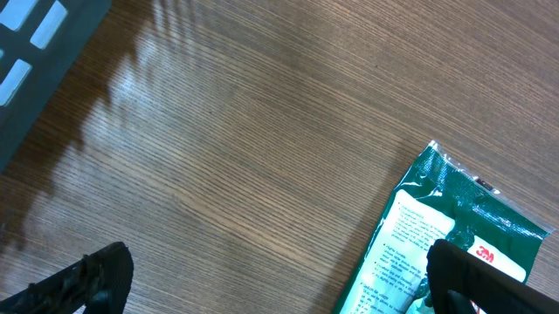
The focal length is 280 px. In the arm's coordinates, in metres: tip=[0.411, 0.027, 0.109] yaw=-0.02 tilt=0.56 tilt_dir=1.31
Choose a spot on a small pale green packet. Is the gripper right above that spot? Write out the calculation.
Small pale green packet: pixel (445, 205)
Spot straight below the gripper: (255, 215)
Error right in the image ≈ 0.150 m
Error up in the image ≈ 0.008 m
Image right, in the arm's axes = (cos(yaw), sin(yaw)) = (cos(-0.02), sin(-0.02)) = (1.000, -0.020)
Image up, in the arm's axes = (-sin(yaw), cos(yaw)) = (0.020, 1.000)
Move = error right × image right + error up × image up = 0.150 × (1.000, -0.020) + 0.008 × (0.020, 1.000) = (0.150, 0.005) m
New position = tip + move = (0.411, 0.027) + (0.150, 0.005) = (0.561, 0.032) m
Length of the move = √(0.150² + 0.005²) = 0.150 m
Lined up (within 0.02 m)? 0.150 ≥ 0.02, so no
